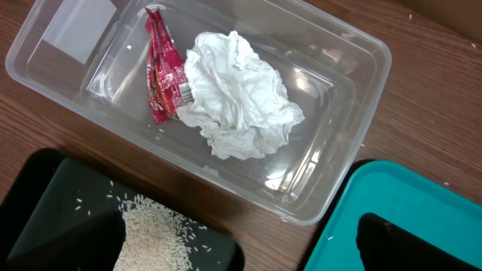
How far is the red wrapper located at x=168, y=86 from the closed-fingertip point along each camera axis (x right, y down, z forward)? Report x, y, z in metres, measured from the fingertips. (-0.088, -0.095, 0.202)
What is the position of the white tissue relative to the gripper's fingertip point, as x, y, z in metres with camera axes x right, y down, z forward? (0.001, -0.064, 0.192)
